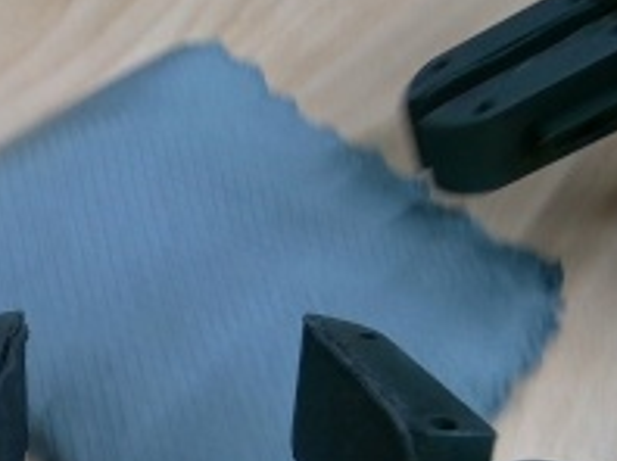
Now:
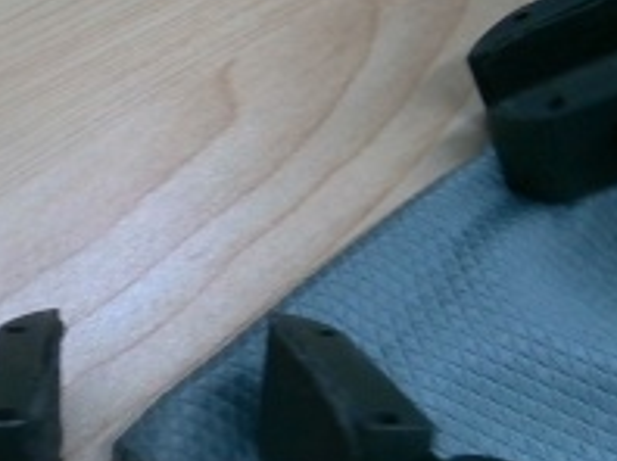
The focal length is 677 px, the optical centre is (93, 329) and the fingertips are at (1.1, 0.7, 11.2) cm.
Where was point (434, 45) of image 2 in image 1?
[117, 7]
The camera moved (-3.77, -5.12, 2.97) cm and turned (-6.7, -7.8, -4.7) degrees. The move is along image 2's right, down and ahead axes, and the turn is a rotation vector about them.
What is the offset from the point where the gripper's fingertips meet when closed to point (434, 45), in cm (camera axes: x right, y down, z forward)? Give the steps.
In image 1: (117, 7)
Lens distortion: small
Without the rotation = (117, 7) rotated by (6.7, 7.8, 4.7) degrees = (247, -96)
Parallax in x = 247 - 434 = -187 px
Pixels from centre = 247 - 93 = 154 px
Depth = (focal length * move right - pixels from centre * move ahead) / parallax = (677 * (-3.77) - 154 * 2.97) / (-187) = (-2552.29 - 457.38) / (-187) = -3009.67 / (-187) = 16.1 cm
Right of the camera = (x - centre x) * depth / focal length = (434 - 93) * 16.1 / 677 = 8.1 cm
Down from the camera = (y - centre y) * depth / focal length = (45 - 329) * 16.1 / 677 = -6.8 cm
From the fingertips = (right, down, depth) - fingertips = (8.1, -6.8, 16.1) - (1.1, 0.7, 11.2) = (7.0, -7.5, 4.9) cm
Between the fingers? no
